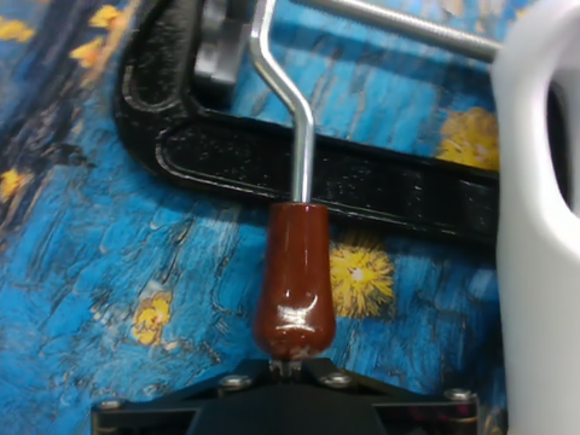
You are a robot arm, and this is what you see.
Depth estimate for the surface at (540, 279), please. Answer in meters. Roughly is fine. The z-distance from the camera to the surface at (540, 279) is 0.25 m.
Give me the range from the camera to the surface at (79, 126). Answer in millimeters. The surface at (79, 126) lies at roughly 302 mm from the camera.
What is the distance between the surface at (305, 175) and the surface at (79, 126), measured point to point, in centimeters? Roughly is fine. The segment joining the surface at (305, 175) and the surface at (79, 126) has a length of 13 cm.
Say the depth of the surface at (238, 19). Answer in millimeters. Relative to the camera, the surface at (238, 19) sits at a depth of 281 mm.
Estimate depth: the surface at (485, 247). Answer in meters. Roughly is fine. The camera sees the surface at (485, 247) at a depth of 0.32 m.
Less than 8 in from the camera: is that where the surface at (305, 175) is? no
